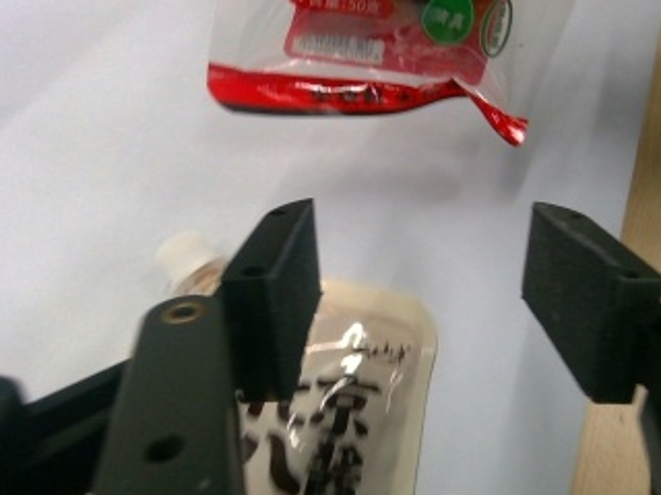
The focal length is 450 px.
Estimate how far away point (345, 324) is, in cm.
14.8
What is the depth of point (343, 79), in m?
0.157
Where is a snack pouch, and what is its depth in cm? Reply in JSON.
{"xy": [352, 56], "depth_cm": 15.6}
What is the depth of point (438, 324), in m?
0.164
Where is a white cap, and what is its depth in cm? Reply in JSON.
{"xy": [184, 252], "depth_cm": 15.3}
